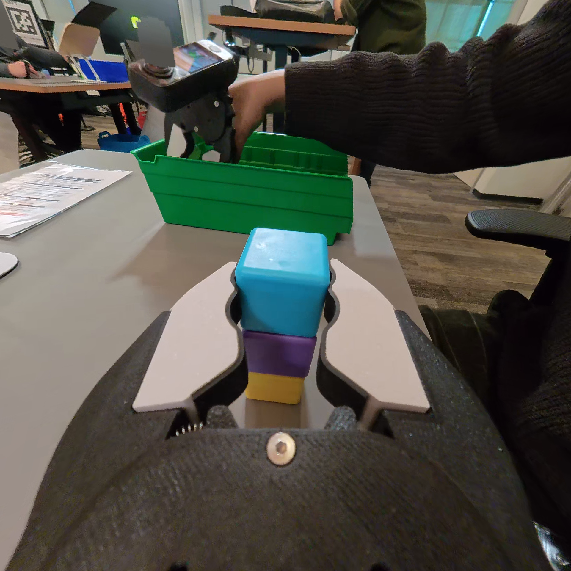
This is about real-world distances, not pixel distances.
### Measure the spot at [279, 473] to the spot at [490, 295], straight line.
179.6 cm

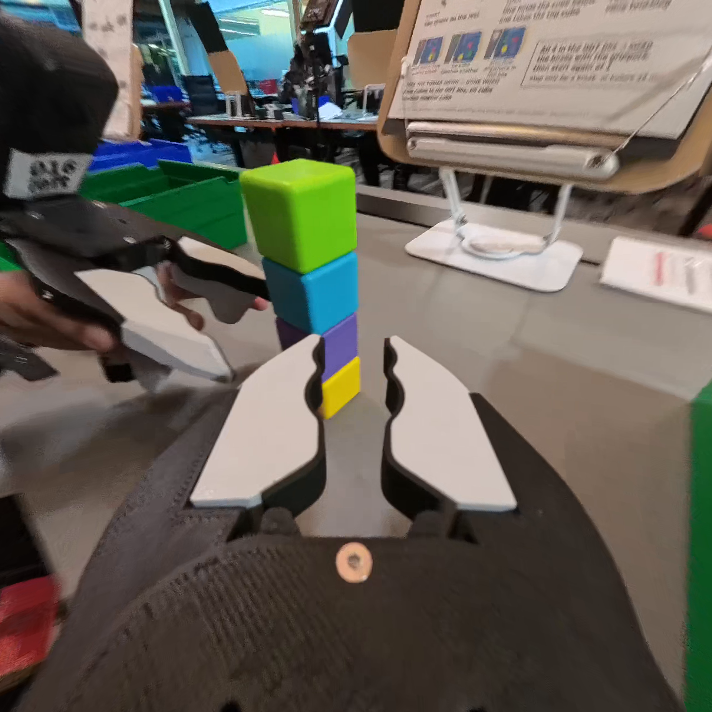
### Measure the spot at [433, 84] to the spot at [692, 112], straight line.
23.2 cm

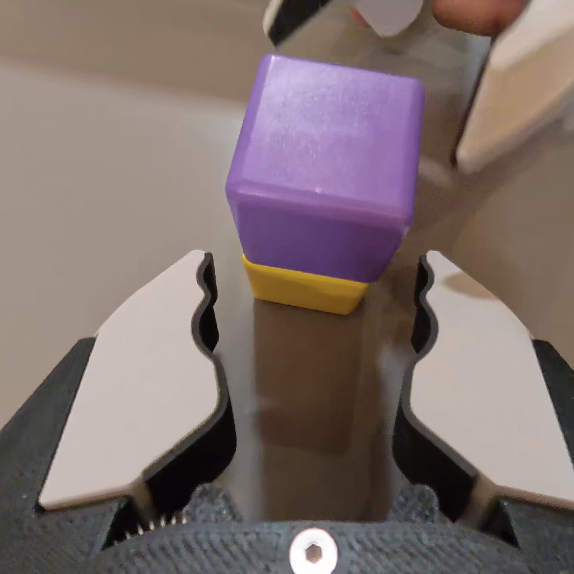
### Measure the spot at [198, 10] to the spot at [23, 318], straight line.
17.6 cm

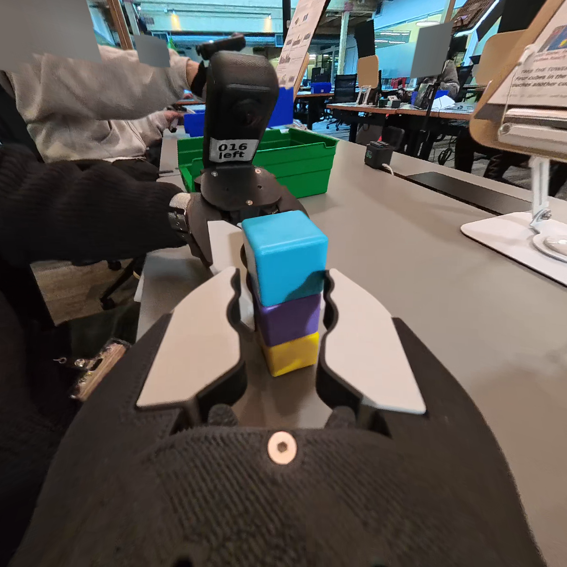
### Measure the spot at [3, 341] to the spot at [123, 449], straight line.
25.6 cm

